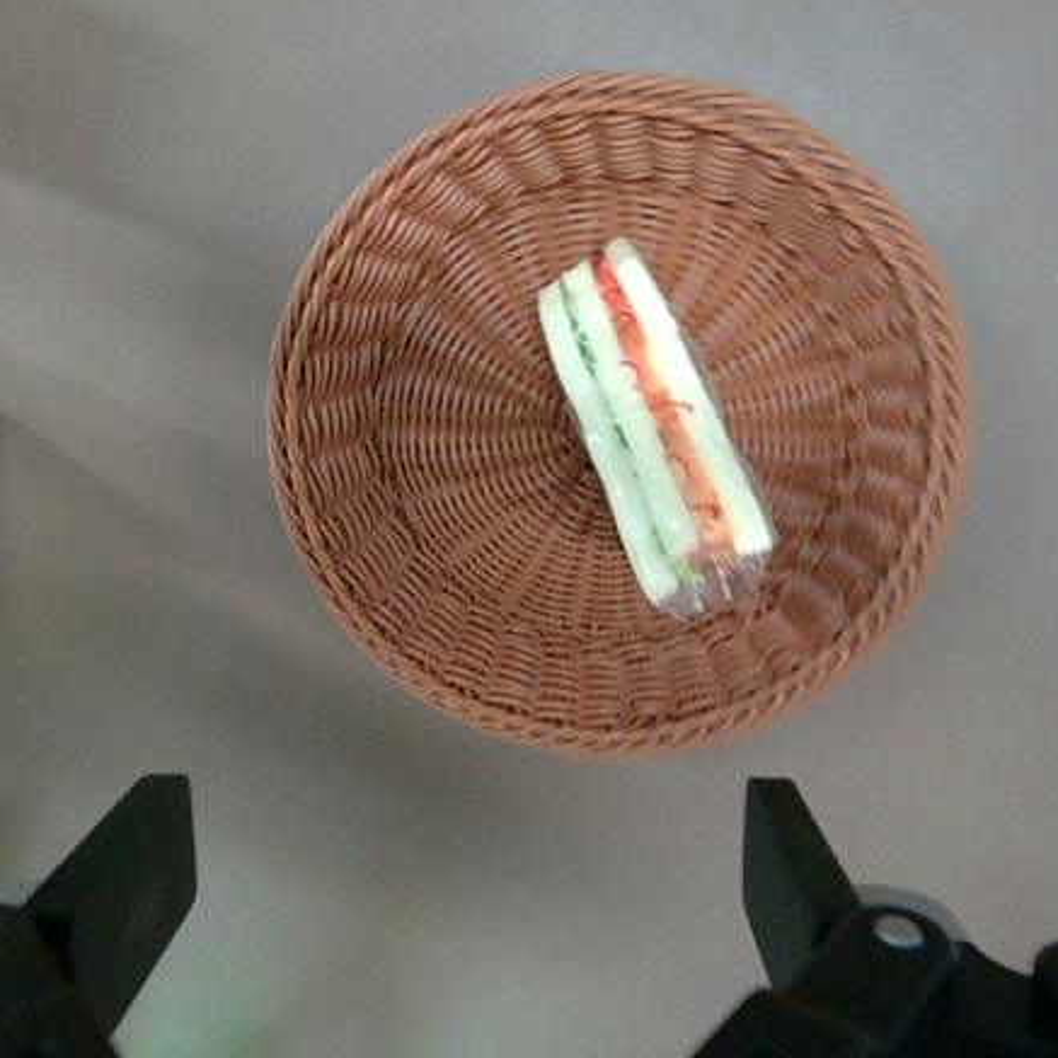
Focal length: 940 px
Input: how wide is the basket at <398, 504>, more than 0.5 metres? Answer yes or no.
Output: No.
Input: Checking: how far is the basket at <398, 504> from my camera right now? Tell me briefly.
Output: I'd say 0.456 metres.
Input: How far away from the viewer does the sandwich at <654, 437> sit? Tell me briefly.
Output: I'd say 0.350 metres.
